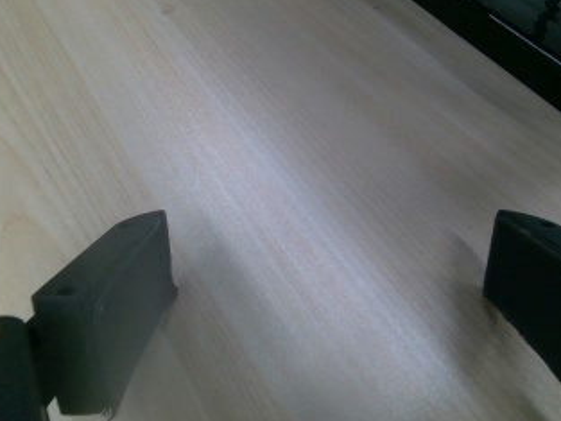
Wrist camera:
| pixel (120, 115) depth value | 133 millimetres |
| camera range to pixel (253, 314) | 99 millimetres |
| viewer distance to pixel (474, 99) | 130 millimetres |
| measured depth of pixel (24, 153) | 127 millimetres |
| deeper object, pixel (171, 310) vs pixel (463, 72) | Pixel (463, 72) |
| pixel (513, 94) camera range | 130 millimetres |
| straight-line distance pixel (120, 115) to pixel (513, 94) | 134 millimetres |
